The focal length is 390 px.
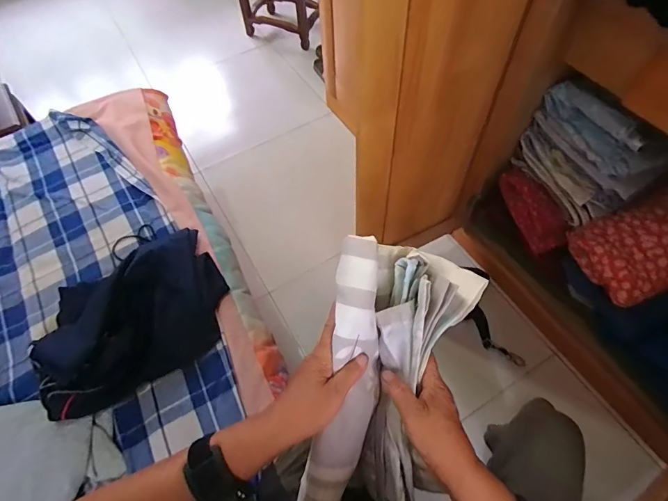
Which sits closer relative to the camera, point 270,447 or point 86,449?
point 270,447

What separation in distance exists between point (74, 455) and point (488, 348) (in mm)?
940

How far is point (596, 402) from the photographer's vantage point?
0.956 metres

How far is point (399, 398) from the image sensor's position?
386 mm

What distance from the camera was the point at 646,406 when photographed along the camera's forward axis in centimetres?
88.3

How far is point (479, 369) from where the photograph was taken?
1052 mm

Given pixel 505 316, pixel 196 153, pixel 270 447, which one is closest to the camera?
pixel 270 447

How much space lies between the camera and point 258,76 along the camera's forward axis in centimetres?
192.0

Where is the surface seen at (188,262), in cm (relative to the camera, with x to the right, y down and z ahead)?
(-26.1, 2.2, 70.8)

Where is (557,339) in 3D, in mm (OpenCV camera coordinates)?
(592, 237, 1040)

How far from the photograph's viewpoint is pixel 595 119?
805 millimetres

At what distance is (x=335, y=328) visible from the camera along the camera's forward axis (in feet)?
1.289

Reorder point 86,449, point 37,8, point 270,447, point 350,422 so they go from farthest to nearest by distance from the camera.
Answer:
point 37,8, point 86,449, point 350,422, point 270,447

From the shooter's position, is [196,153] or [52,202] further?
[196,153]

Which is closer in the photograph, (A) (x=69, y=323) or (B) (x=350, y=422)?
(B) (x=350, y=422)

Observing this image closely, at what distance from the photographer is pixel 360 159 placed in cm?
72.6

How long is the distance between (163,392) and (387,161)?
22.15 inches

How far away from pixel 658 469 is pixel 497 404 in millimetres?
329

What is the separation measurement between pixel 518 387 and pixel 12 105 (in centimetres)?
166.9

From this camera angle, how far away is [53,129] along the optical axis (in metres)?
0.933

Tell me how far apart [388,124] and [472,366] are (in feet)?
2.338

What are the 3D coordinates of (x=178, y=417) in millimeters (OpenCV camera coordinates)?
(-239, 256, 604)

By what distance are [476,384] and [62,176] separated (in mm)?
1122
